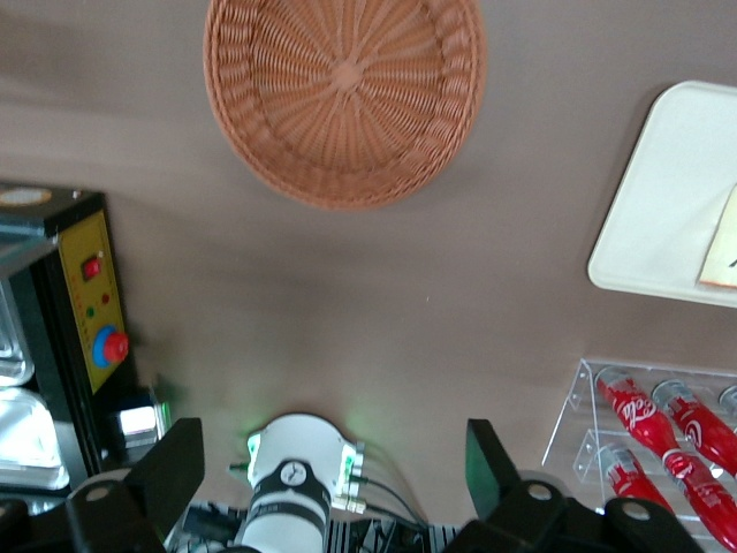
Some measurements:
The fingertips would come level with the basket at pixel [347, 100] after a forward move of 39.3 centimeters.
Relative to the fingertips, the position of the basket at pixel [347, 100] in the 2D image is higher.
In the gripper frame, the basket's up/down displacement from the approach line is 20.1 centimeters up.
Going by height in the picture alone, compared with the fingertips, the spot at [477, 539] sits lower.
